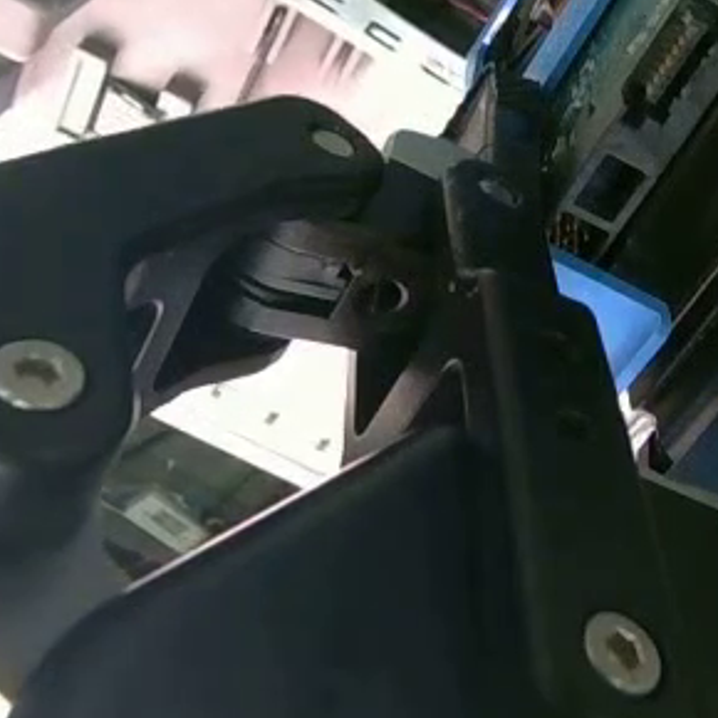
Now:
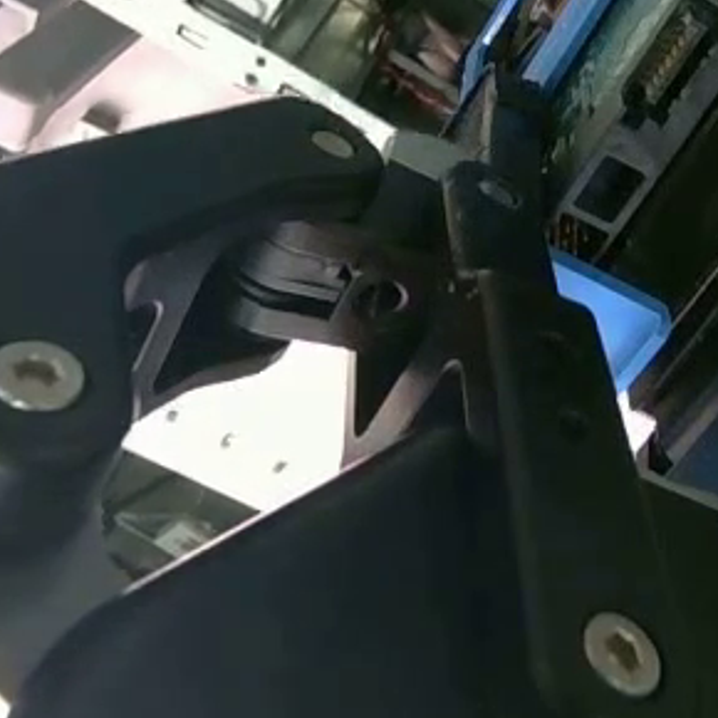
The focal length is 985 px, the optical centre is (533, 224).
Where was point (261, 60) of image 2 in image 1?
out of view
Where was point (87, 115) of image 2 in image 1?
[86, 42]
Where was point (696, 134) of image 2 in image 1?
moved
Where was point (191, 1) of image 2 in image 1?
out of view
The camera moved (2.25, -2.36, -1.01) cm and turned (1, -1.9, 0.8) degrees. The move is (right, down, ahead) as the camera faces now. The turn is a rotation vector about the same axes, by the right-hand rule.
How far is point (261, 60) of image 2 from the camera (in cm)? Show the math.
Same point in image 1: out of view, so can't triangulate
Depth ≈ 33.0 cm
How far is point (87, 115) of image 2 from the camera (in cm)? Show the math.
Same point in image 1: (86, 42)
Lens distortion: small
Corrected for the turn = (86, 42) rotated by (-1, 1.9, -0.8) degrees = (124, 68)
Parallax in y = 68 - 115 = -47 px
Pixels from centre = 68 - 224 = -156 px
Depth = (focal length * move down - pixels from centre * move ahead) / parallax = (985 * (-2.36) - (-156) * (-1.01)) / (-47) = (-2324.6 - 157.56) / (-47) = -2482.16 / (-47) = 52.8 cm
